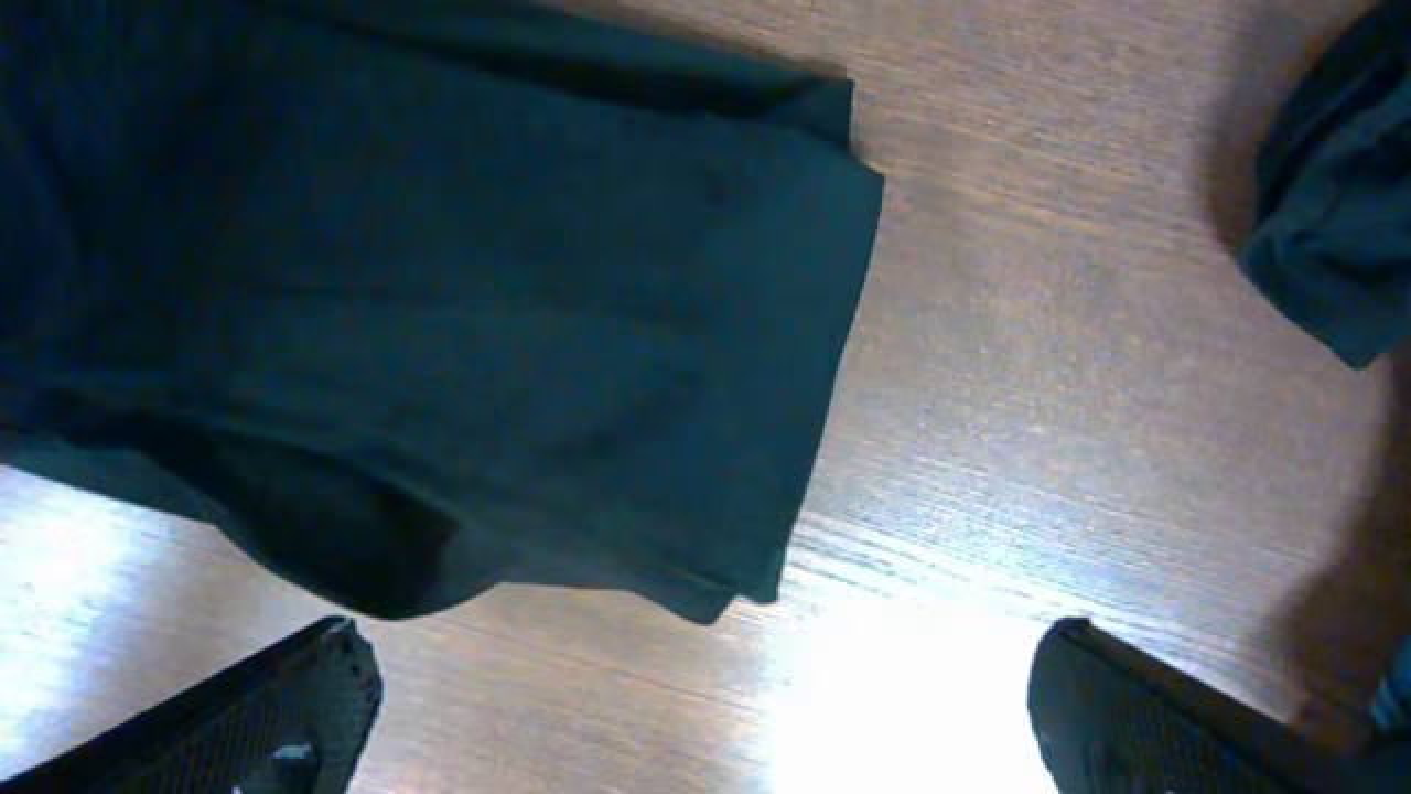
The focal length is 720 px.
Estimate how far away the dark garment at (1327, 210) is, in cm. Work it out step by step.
Actual size ≈ 11.0 cm
Opposite edges: (1327, 51), (1327, 345)
Size in the image = 345 - 51 = 294 px
Distance = focal length * actual size / size in the image = 720 * 11.0 / 294 = 26.9 cm
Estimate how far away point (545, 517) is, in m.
0.32
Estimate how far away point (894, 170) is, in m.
0.29
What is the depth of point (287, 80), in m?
0.30
